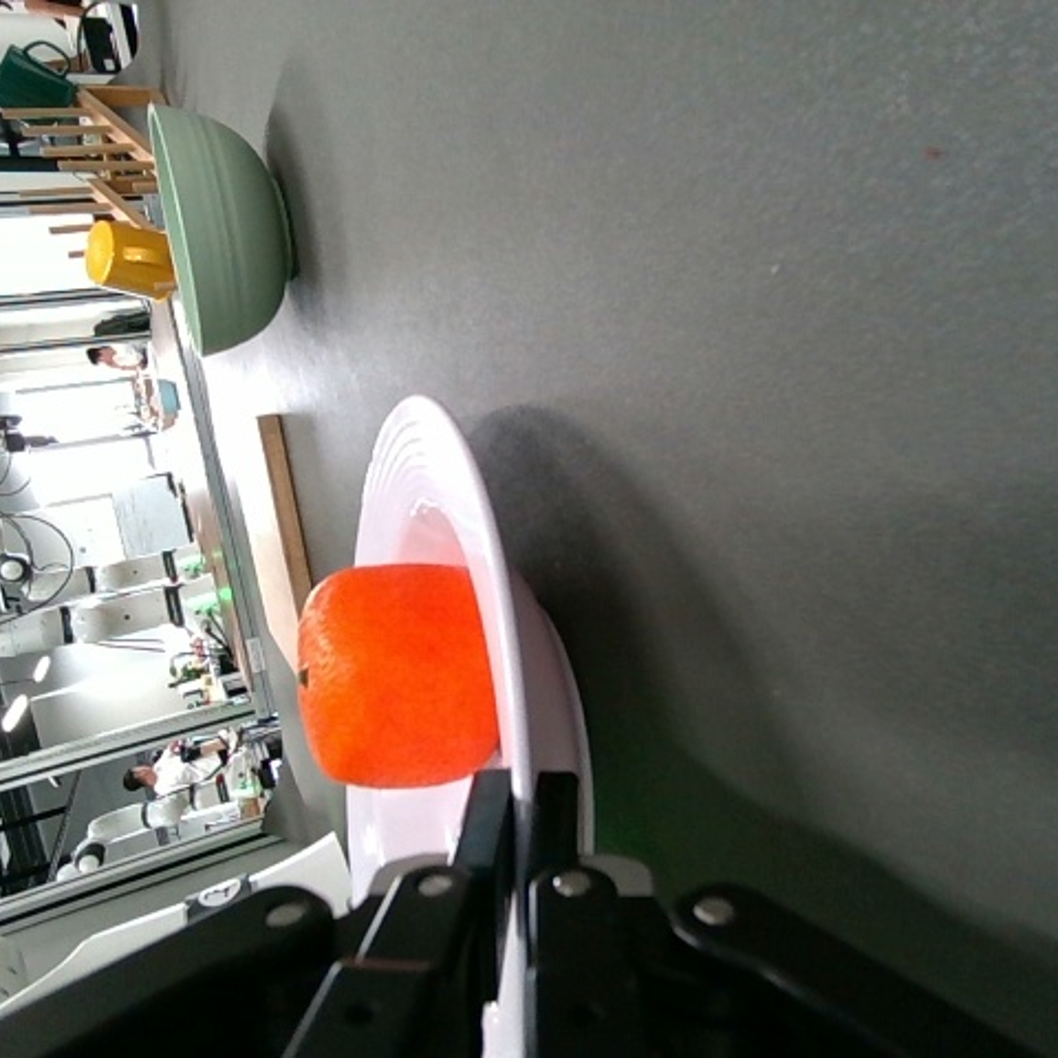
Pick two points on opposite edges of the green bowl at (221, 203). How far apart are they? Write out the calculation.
Actual span ~ 11.2 cm
Edge pixels: (205, 117), (248, 335)
Span in the image = sqrt((248 - 205)**2 + (335 - 117)**2) = 222 px
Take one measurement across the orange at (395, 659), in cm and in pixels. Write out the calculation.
Actual span ~ 5.7 cm
Edge pixels: (392, 565), (401, 785)
Span in the image = sqrt((401 - 392)**2 + (785 - 565)**2) = 220 px
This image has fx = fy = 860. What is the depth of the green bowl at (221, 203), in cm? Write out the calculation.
Depth = focal length * actual span / span in the image = 860 * 11.2 / 222 = 43.4 cm
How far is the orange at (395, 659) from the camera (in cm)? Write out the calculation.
Depth = focal length * actual span / span in the image = 860 * 5.7 / 220 = 22.3 cm
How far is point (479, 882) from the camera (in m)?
0.123
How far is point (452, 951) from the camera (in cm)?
10.5
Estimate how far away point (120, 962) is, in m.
0.100
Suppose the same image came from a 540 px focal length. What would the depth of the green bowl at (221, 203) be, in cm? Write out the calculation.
Depth = focal length * actual span / span in the image = 540 * 11.2 / 222 = 27.2 cm
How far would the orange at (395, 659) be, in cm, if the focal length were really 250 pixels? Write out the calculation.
Depth = focal length * actual span / span in the image = 250 * 5.7 / 220 = 6.5 cm
